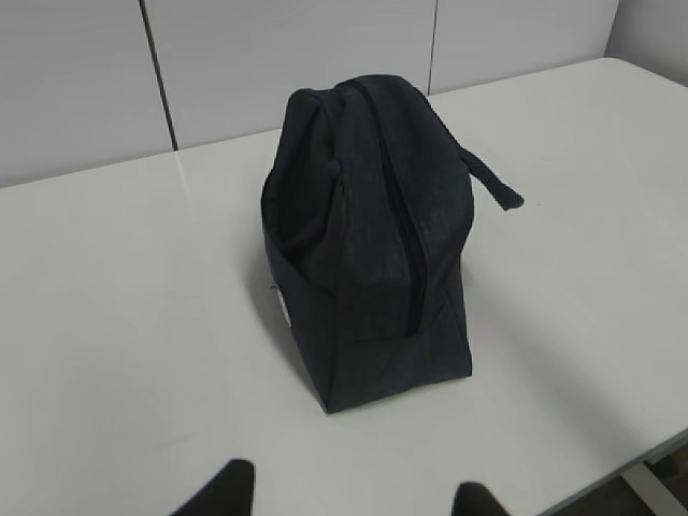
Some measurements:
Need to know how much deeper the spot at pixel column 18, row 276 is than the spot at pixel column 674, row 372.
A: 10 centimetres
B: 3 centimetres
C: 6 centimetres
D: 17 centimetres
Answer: A: 10 centimetres
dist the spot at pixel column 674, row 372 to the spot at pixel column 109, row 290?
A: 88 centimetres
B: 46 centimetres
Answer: B: 46 centimetres
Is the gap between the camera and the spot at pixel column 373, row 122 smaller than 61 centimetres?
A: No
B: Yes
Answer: B: Yes
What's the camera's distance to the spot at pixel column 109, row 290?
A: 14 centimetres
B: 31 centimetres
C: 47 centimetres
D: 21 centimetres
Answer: C: 47 centimetres
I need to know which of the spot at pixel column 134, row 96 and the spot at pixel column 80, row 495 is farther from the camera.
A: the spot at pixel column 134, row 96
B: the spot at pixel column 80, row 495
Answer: A: the spot at pixel column 134, row 96
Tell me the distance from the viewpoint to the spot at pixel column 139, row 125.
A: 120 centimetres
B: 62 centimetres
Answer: B: 62 centimetres
